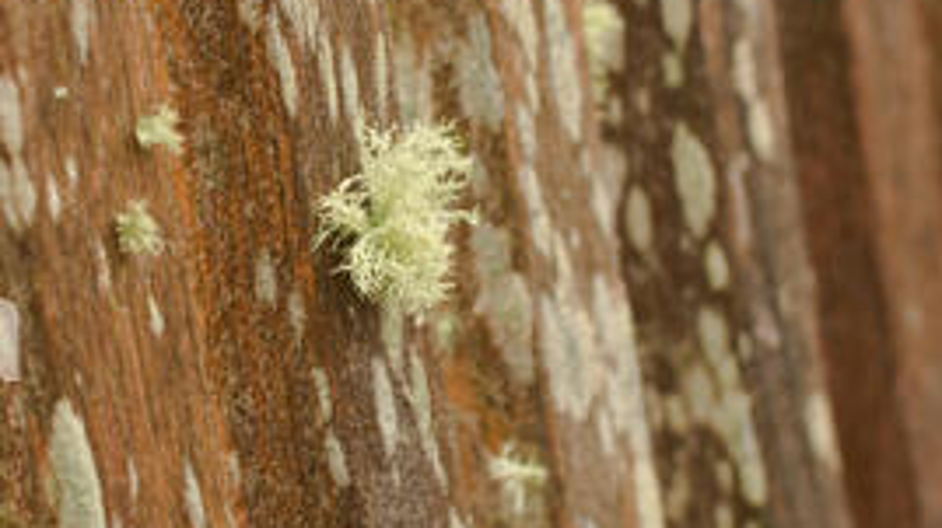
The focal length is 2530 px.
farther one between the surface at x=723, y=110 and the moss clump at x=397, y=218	the surface at x=723, y=110
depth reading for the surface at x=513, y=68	22.4 in
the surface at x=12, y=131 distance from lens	18.1 in
